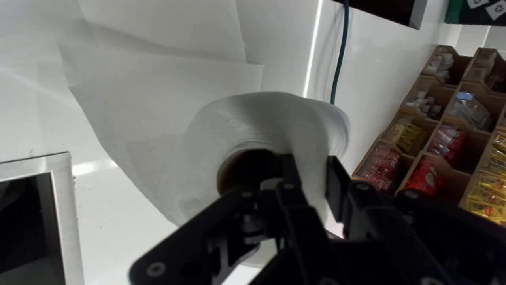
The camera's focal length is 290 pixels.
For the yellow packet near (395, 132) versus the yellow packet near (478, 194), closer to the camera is the yellow packet near (478, 194).
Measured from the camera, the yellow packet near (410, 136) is 913 mm away.
